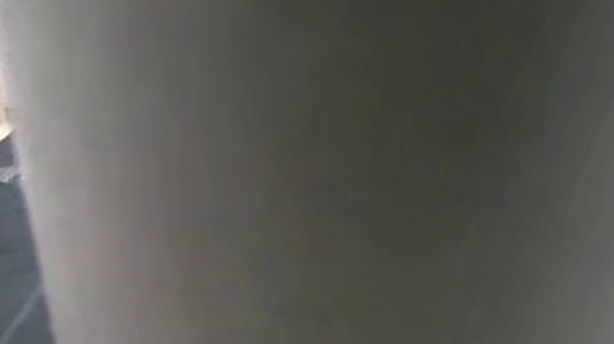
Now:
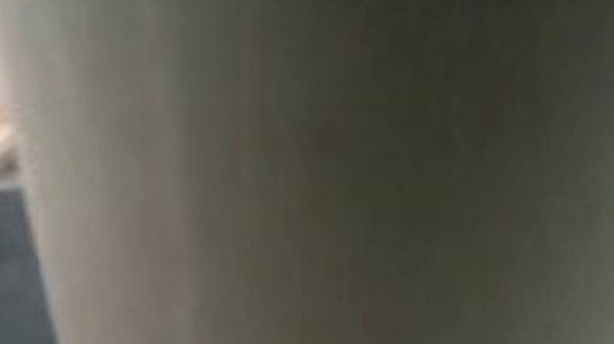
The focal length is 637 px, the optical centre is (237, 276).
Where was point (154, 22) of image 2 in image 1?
out of view
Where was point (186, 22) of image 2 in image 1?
out of view
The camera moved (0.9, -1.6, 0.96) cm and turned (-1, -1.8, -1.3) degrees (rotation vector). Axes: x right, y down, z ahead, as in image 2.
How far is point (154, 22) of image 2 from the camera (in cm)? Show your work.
Match in image 1: out of view, so can't triangulate
Estimated depth ≈ 3.8 cm
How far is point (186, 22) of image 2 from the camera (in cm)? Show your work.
Match in image 1: out of view, so can't triangulate
Estimated depth ≈ 3.8 cm
